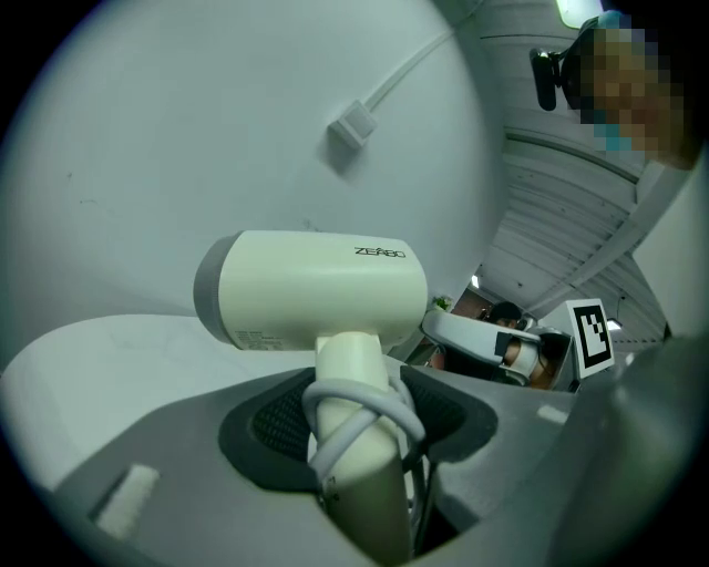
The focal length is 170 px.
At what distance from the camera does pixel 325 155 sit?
1.060 feet

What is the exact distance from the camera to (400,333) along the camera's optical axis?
0.345 ft

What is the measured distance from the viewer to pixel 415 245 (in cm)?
70.2

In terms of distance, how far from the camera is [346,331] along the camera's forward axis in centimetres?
9.8

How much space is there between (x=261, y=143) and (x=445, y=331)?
1.380ft

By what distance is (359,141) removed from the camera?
1.016 feet

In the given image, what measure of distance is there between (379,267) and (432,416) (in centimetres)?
9.0

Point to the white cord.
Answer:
(365, 409)

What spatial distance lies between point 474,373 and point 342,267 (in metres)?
0.154

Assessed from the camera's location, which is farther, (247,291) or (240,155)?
(240,155)

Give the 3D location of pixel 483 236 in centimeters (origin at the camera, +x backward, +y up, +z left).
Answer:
(-130.9, 44.4, -119.2)

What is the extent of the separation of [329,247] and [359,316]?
0.045 metres

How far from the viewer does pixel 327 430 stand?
0.070m

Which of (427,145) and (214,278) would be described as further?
(427,145)

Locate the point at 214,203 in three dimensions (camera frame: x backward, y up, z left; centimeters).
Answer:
(-24.3, 15.4, 26.8)

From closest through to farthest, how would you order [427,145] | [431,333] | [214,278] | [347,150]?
[214,278], [431,333], [347,150], [427,145]

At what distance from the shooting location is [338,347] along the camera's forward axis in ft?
0.306

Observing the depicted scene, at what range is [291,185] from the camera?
12.52 inches

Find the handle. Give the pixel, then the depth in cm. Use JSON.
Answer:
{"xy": [356, 361], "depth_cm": 8.8}
